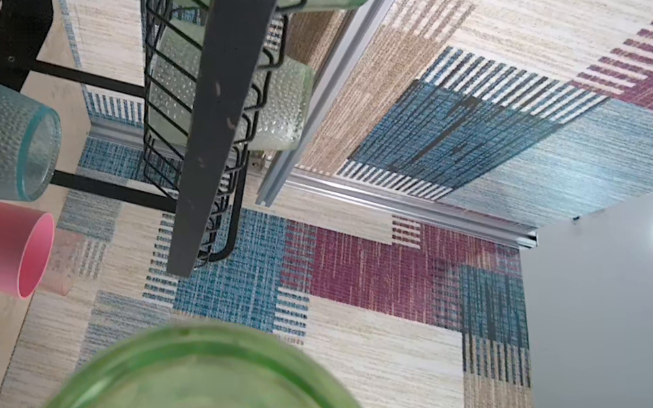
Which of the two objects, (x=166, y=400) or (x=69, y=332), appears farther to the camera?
(x=69, y=332)

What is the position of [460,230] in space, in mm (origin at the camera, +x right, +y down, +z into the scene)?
(261, 49, 1065)

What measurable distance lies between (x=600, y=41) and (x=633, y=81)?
85 millimetres

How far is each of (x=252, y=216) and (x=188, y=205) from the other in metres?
0.71

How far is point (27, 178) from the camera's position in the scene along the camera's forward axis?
237mm

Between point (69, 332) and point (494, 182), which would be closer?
point (69, 332)

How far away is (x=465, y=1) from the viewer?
55.7cm

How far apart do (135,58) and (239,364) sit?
0.72m

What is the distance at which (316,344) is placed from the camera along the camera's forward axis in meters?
0.88

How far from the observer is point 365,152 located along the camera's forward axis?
876 mm

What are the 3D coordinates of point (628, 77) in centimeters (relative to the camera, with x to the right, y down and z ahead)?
(34.0, -14.2, 64.0)

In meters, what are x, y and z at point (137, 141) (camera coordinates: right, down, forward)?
(-0.388, -0.120, 0.870)

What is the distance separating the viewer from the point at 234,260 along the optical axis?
0.88 m

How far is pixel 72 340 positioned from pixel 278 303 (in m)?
0.38

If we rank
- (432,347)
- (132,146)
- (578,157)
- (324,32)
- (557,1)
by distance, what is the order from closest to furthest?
1. (557,1)
2. (324,32)
3. (578,157)
4. (132,146)
5. (432,347)

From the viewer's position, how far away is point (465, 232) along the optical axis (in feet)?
3.51

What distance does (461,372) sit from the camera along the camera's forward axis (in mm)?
962

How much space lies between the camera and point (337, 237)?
3.182ft

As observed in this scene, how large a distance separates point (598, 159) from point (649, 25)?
0.880ft

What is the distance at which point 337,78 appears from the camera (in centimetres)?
57.4

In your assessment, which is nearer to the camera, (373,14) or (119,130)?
(373,14)

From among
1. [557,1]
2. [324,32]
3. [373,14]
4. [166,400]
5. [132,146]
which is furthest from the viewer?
[132,146]

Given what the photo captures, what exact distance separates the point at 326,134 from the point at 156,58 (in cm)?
60.6
